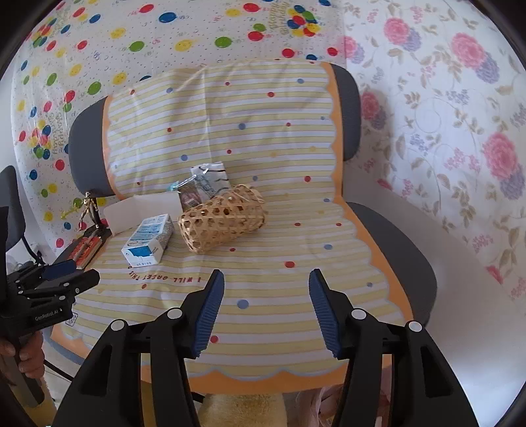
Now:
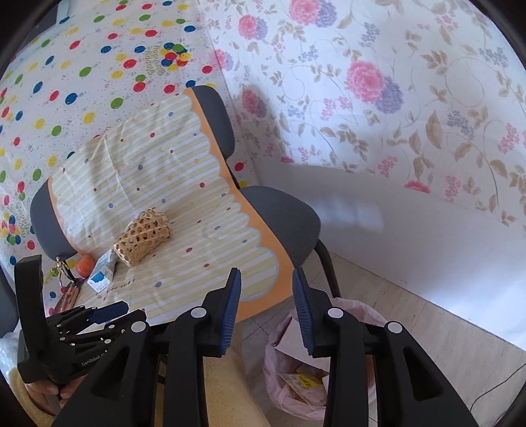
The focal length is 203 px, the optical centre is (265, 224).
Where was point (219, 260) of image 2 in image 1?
hidden
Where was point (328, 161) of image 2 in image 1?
[430, 209]
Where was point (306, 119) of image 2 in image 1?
[428, 156]
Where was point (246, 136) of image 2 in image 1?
hidden
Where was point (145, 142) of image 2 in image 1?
[258, 99]
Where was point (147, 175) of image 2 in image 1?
[247, 140]
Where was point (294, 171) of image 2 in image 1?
[387, 199]
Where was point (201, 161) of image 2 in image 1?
[317, 152]
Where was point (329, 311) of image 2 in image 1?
on the gripper
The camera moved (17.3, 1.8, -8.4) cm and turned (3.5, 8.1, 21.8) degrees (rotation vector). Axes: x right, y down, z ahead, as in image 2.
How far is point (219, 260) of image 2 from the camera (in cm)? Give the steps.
In image 1: hidden, so can't triangulate
Estimated depth ≈ 33.3 cm
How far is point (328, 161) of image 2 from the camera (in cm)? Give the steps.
In image 1: (430, 209)
Lens distortion: too large to triangulate
Estimated depth ≈ 60.7 cm
